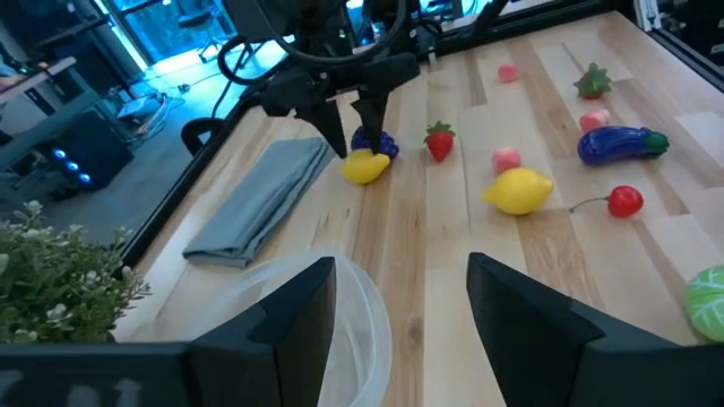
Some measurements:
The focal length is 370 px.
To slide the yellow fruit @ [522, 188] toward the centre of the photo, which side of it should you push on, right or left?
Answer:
right
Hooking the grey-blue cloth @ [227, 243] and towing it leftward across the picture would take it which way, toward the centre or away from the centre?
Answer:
away from the centre
